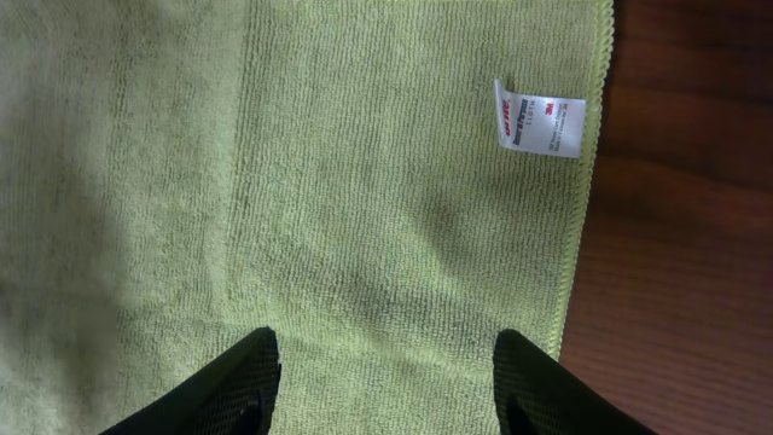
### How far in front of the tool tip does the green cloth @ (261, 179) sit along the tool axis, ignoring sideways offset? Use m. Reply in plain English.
The green cloth is 0.091 meters ahead.

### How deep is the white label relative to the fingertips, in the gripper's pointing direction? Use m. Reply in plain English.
About 0.080 meters.

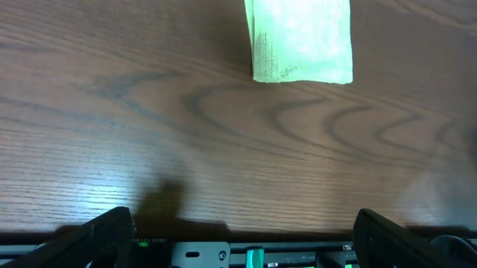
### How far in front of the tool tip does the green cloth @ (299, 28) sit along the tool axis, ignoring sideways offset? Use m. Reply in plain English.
The green cloth @ (299, 28) is 0.301 meters ahead.

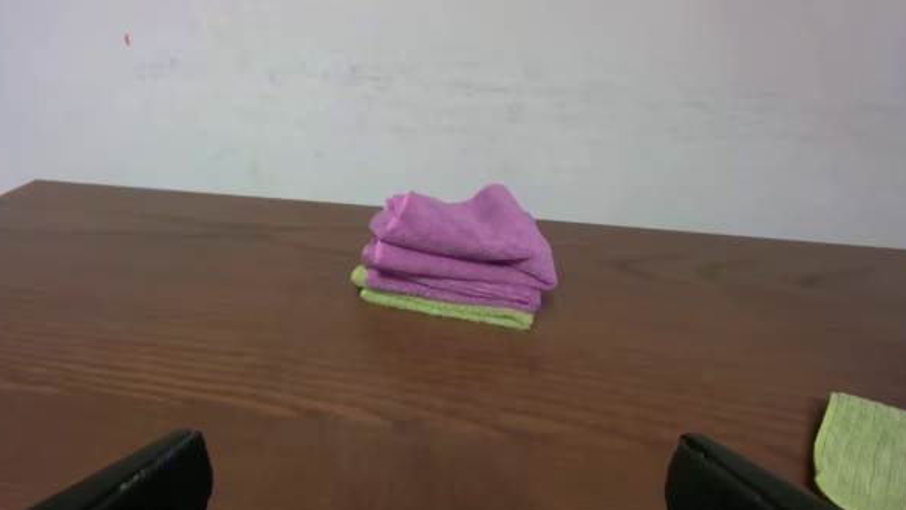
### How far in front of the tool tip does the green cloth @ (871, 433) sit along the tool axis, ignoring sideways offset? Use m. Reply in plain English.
The green cloth @ (871, 433) is 0.180 meters ahead.

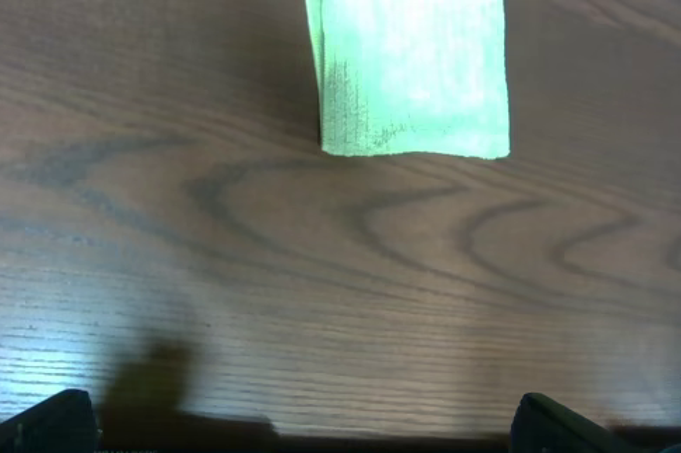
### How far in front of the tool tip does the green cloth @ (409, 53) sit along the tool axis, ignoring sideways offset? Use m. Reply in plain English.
The green cloth @ (409, 53) is 0.301 meters ahead.

